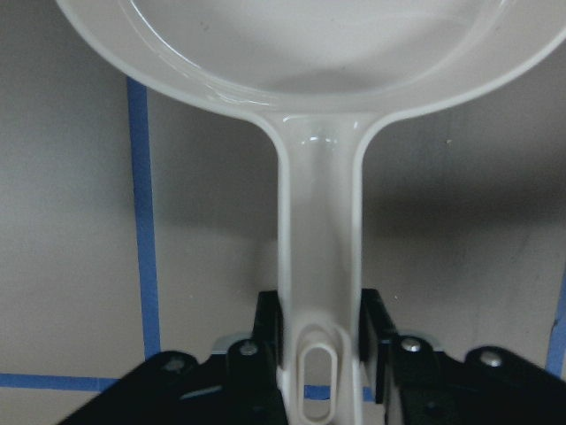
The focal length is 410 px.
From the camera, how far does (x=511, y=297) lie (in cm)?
23.4

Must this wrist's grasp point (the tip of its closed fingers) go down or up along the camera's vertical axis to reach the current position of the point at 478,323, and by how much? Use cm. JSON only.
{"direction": "down", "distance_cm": 2.6}

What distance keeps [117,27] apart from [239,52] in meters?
0.054

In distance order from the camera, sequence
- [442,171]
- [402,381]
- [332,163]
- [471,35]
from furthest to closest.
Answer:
1. [442,171]
2. [471,35]
3. [332,163]
4. [402,381]

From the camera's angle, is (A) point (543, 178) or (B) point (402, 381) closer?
(B) point (402, 381)

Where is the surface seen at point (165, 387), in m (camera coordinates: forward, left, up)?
(0.095, 0.029, -0.040)

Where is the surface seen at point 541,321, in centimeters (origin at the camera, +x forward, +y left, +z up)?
(23.7, -14.5, -6.4)

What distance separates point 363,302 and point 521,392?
6.0 centimetres

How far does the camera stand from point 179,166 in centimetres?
21.8

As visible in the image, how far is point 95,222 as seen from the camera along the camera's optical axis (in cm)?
22.6

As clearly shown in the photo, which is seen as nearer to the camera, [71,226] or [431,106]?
[431,106]

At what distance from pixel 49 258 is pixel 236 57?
15.2 cm

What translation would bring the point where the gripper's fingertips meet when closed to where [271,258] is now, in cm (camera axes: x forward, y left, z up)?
(7.1, 2.2, 1.3)

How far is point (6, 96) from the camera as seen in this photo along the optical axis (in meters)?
0.211

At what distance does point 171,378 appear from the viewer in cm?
9.8

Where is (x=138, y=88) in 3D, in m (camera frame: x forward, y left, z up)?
(0.210, 0.077, 0.062)

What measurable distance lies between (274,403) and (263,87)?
0.155 metres

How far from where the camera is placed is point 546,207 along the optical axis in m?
0.221

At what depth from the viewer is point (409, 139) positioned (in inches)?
8.41

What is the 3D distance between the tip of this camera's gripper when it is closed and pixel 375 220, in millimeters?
81

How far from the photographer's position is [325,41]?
19.5 centimetres

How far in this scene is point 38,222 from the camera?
227 millimetres

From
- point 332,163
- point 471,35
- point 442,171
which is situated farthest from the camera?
point 442,171

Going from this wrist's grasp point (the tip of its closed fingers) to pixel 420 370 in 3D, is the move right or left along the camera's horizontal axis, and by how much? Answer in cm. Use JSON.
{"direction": "right", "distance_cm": 1.9}

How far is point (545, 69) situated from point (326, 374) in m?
0.191

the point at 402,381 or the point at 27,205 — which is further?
the point at 27,205

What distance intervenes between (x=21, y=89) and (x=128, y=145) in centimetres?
6.0
